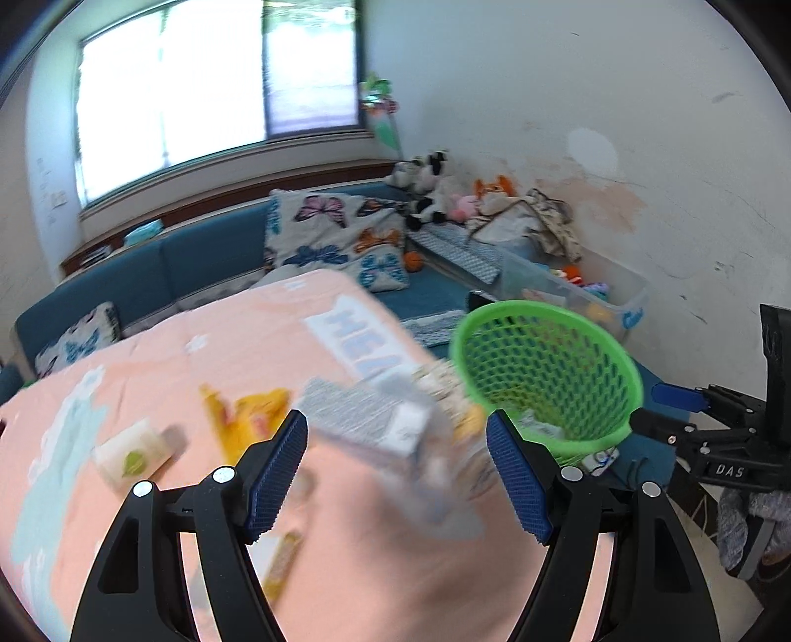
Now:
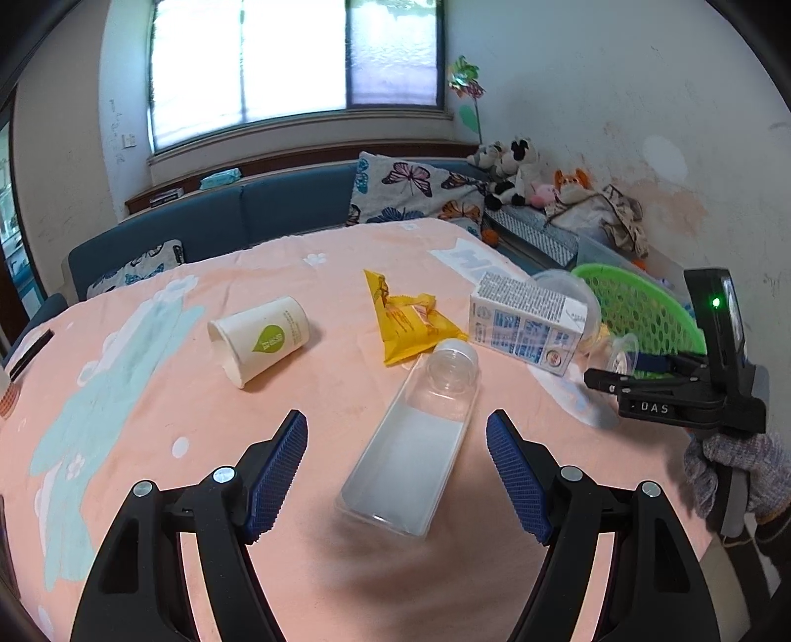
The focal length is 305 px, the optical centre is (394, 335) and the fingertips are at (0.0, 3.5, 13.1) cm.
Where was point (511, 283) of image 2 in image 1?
[333, 392]
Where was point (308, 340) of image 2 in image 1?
[174, 452]
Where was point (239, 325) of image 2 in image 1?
[109, 455]
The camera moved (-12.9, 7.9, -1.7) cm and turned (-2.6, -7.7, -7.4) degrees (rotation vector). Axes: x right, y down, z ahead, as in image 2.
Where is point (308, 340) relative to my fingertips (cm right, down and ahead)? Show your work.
In image 1: (174, 452)
Lens distortion: too large to triangulate
Estimated depth ≈ 31.0 cm
Right of the camera ≈ -9.1 cm
Down from the camera ≈ 0.5 cm
From the fingertips = (right, down, depth) − fingertips = (-9.1, 0.5, 31.0) − (0.0, 3.5, 13.1) = (-9.1, -3.0, 17.9) cm
Between the fingers? no
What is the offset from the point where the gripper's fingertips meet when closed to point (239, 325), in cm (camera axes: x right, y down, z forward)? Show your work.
In image 1: (109, 455)
Lens distortion: too large to triangulate
Estimated depth ≈ 23.1 cm
Right of the camera ≈ -13.0 cm
Down from the camera ≈ -0.9 cm
From the fingertips = (right, down, depth) − fingertips = (-13.0, -0.9, 23.1) − (0.0, 3.5, 13.1) = (-13.0, -4.4, 10.0) cm
Between the fingers? no
